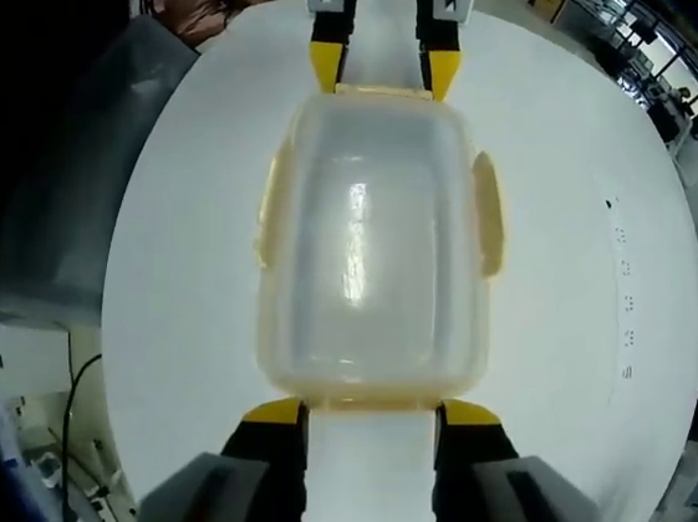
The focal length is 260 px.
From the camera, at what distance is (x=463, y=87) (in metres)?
0.24

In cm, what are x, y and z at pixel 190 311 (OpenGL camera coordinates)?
(-13.2, -4.0, -18.7)

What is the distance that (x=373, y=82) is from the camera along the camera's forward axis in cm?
23.6

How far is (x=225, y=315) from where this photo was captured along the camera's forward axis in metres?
0.19

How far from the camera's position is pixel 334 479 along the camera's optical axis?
0.501 feet

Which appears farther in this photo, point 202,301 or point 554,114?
point 554,114

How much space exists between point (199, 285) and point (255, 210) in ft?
0.25

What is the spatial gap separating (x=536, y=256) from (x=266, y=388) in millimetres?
249

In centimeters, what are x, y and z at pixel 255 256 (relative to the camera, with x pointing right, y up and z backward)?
(-7.3, 0.4, -19.5)

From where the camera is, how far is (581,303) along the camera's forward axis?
17.7 cm

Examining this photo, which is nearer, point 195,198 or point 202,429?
point 202,429

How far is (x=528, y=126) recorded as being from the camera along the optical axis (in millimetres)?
226

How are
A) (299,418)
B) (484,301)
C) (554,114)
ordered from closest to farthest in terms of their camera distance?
(299,418) → (484,301) → (554,114)

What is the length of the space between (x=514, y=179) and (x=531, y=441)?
0.25 meters

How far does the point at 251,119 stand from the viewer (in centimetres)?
23.1

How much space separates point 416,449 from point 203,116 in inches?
15.44

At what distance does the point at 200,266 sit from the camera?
0.20 meters
